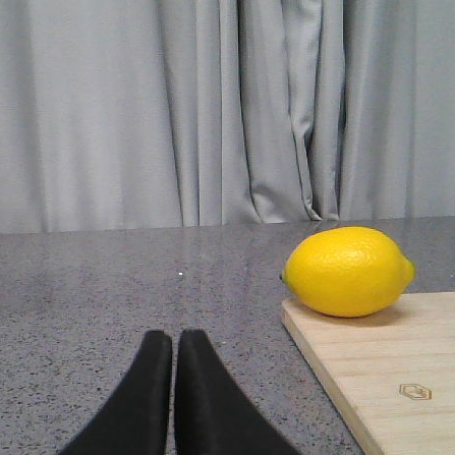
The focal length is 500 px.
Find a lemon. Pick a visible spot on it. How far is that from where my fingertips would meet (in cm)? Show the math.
Where the fingertips would meet: pixel (174, 366), depth ~ 11.6 cm
Lemon: pixel (347, 271), depth ~ 35.1 cm
Ahead = object depth - fingertip depth = 35.1 - 11.6 = 23.5 cm
Right of the fingertips ~ 12.0 cm
Down from the fingertips ~ 0.0 cm
Distance = sqrt(ahead**2 + right**2 + down**2) = sqrt(23.5**2 + 12.0**2 + 0.0**2) = 26.4 cm
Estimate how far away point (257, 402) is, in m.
0.31
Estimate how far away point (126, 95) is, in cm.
68.1
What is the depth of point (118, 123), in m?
0.69
